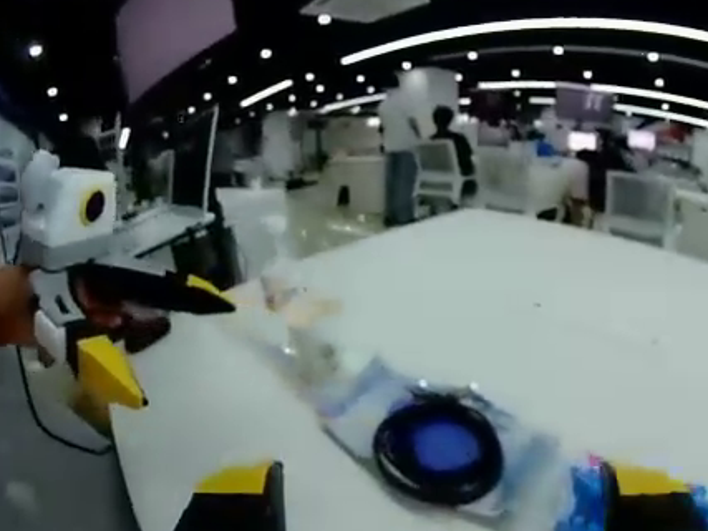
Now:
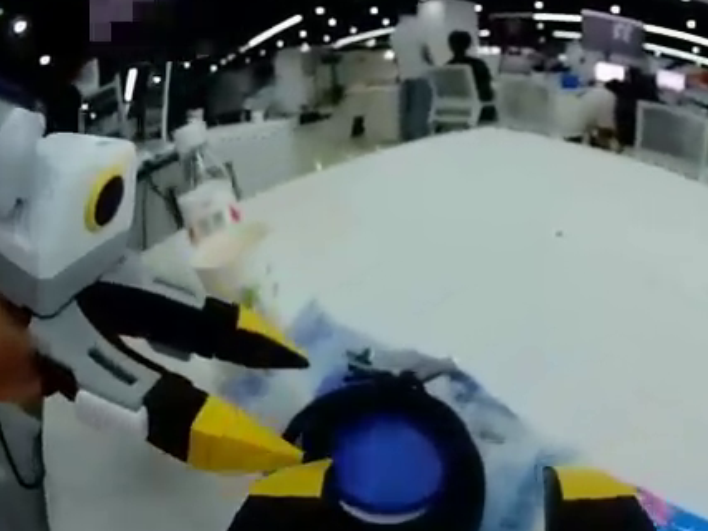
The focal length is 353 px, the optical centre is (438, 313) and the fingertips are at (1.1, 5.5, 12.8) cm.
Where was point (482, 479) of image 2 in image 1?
[502, 448]
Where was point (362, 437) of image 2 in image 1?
[426, 432]
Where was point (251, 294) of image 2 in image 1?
[331, 349]
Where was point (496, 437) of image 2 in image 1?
[505, 428]
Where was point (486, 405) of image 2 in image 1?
[497, 413]
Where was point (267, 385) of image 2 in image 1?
[352, 408]
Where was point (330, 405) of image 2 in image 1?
[401, 415]
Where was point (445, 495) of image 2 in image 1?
[481, 461]
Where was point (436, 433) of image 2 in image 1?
[473, 428]
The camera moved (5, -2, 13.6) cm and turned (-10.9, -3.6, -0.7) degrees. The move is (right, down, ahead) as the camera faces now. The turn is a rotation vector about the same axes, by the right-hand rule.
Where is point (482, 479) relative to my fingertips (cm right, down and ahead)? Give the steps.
Same point in image 1: (502, 448)
Lens distortion: noticeable, but triangulation still works here
Without the rotation = (502, 448) rotated by (10.9, 3.6, 0.7) degrees = (520, 377)
Shift in y = 377 - 479 = -102 px
Pixels from centre = 377 - 313 = 64 px
Depth = (focal length * move down - pixels from centre * move ahead) / shift = (353 * (-2) - 64 * 13.6) / (-102) = (-706 - 870.4) / (-102) = -1576.4 / (-102) = 15.5 cm
Right of the camera ≈ 2.1 cm
Down from the camera ≈ 7.9 cm
From the fingertips = (right, down, depth) - fingertips = (2.1, 7.9, 15.5) - (1.1, 5.5, 12.8) = (1.0, 2.4, 2.7) cm
Between the fingers? no
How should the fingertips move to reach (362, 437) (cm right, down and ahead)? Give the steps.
Same point in image 1: (426, 432)
Lens distortion: small
Without the rotation = (426, 432) rotated by (10.9, 3.6, 0.7) degrees = (447, 361)
Shift in x = 447 - 362 = 85 px
Pixels from centre = 447 - 438 = 9 px
Depth = (focal length * move right - pixels from centre * move ahead) / shift = (353 * 5 - 9 * 13.6) / 85 = (1765 - 122.4) / 85 = 1642.6 / 85 = 19.3 cm
Right of the camera ≈ -4.4 cm
Down from the camera ≈ 7.2 cm
From the fingertips = (right, down, depth) - fingertips = (-4.4, 7.2, 19.3) - (1.1, 5.5, 12.8) = (-5.5, 1.7, 6.5) cm
Between the fingers? no
